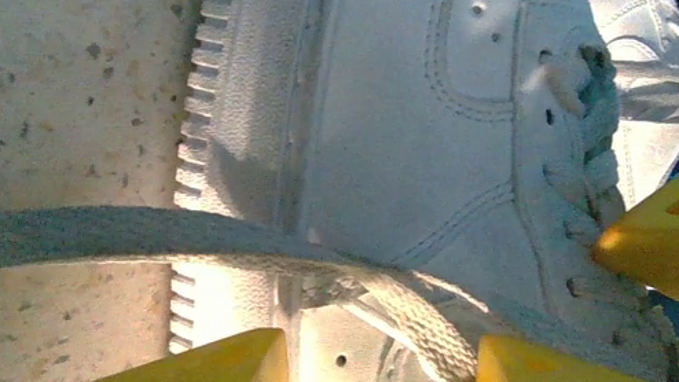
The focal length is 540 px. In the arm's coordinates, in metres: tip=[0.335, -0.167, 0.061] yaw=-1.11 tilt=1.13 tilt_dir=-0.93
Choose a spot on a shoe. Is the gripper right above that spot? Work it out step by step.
Shoe: pixel (404, 43)
Going straight down, the gripper lands at: (376, 360)
Offset right in the picture ≈ 0.025 m
Offset up in the picture ≈ 0.052 m
Picture right, in the arm's axes = (cos(yaw), sin(yaw)) = (cos(-1.11), sin(-1.11)) = (0.445, -0.896)
Picture up, in the arm's axes = (-sin(yaw), cos(yaw)) = (0.896, 0.445)
Move = offset right * picture right + offset up * picture up = 0.025 * (0.445, -0.896) + 0.052 * (0.896, 0.445) = (0.058, 0.001) m
New position = tip + move = (0.335, -0.167) + (0.058, 0.001) = (0.393, -0.166) m
Distance to move = sqrt(0.058^2 + 0.001^2) = 0.058 m
Lined up (within 0.02 m)? 0.058 >= 0.02, so no
